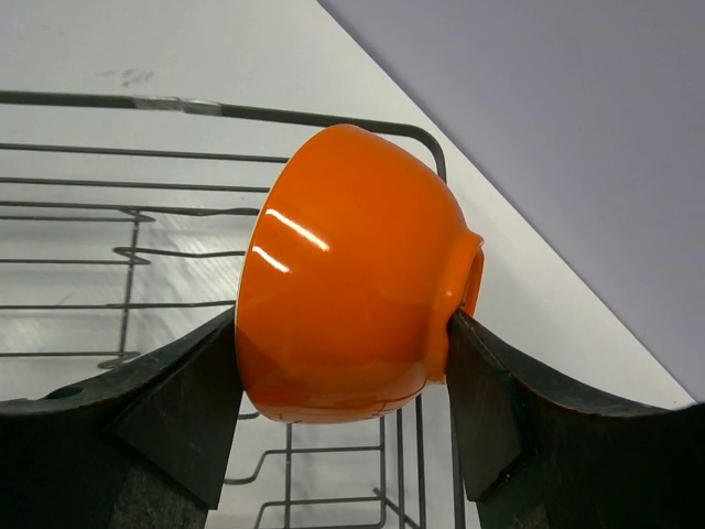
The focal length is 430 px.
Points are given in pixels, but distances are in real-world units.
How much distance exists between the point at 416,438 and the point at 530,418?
0.833 ft

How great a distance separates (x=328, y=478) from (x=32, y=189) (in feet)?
0.983

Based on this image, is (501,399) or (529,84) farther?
(529,84)

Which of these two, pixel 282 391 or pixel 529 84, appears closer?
pixel 282 391

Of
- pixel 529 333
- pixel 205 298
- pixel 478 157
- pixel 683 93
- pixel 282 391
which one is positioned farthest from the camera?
pixel 478 157

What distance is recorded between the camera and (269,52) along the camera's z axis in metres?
0.373

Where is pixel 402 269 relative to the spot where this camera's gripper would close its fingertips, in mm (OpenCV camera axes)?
(17, -17, -26)

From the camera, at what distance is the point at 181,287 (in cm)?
31.2

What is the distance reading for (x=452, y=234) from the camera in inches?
5.40

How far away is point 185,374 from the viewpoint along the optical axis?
94 millimetres

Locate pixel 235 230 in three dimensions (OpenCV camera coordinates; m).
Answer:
(-0.096, -0.024, 0.327)

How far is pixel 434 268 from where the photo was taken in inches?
5.06

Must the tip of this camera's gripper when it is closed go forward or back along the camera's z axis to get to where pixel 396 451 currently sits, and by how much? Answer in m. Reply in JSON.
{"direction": "forward", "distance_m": 0.150}

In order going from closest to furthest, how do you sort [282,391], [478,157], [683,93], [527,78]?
[282,391] < [683,93] < [527,78] < [478,157]

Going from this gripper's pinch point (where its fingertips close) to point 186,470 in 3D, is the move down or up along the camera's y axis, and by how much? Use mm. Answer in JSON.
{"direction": "down", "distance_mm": 27}

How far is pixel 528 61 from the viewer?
0.863 ft

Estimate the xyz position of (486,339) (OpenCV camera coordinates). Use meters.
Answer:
(0.031, 0.019, 0.109)

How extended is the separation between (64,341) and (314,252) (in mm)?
264

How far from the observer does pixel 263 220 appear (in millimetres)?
120

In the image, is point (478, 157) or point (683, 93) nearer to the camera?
point (683, 93)

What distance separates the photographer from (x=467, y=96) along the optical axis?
0.325m

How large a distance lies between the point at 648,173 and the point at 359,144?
0.200 meters

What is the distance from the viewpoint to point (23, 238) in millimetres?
306

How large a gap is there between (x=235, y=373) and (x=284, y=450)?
0.190 metres

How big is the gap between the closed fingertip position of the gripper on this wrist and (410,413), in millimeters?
185

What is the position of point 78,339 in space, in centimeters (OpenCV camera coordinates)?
(-19.4, 5.3, 29.3)

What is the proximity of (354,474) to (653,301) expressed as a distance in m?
0.246
